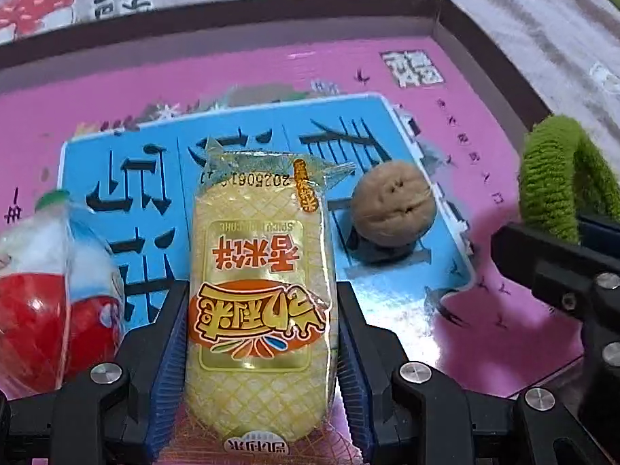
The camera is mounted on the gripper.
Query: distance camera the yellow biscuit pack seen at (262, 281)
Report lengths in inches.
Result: 4.1 in.
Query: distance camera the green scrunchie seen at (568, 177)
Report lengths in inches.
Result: 4.2 in.
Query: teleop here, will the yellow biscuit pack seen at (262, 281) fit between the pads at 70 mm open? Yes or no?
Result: Yes.
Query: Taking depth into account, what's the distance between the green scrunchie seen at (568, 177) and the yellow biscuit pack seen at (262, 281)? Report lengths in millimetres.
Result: 100 mm.
